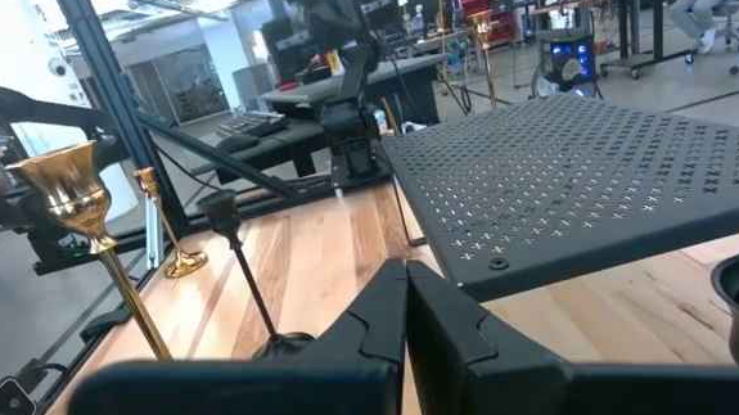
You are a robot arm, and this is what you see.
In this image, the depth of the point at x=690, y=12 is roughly 3862 mm.
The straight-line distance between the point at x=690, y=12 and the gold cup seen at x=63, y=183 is 5159 mm.
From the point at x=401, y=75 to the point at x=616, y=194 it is 978 mm.
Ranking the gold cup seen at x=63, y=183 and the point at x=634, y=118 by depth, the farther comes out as the point at x=634, y=118.
